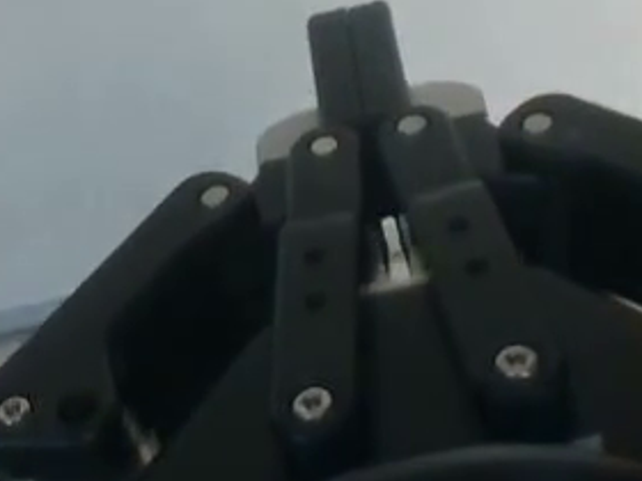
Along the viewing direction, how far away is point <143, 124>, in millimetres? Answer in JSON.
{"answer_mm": 473}
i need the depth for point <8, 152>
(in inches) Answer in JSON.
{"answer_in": 18.6}
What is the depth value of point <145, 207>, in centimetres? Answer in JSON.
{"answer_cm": 49.6}
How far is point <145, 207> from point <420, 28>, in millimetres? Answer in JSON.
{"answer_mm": 116}
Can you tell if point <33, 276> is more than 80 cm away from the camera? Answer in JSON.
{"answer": false}
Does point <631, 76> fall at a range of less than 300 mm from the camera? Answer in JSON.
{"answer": false}
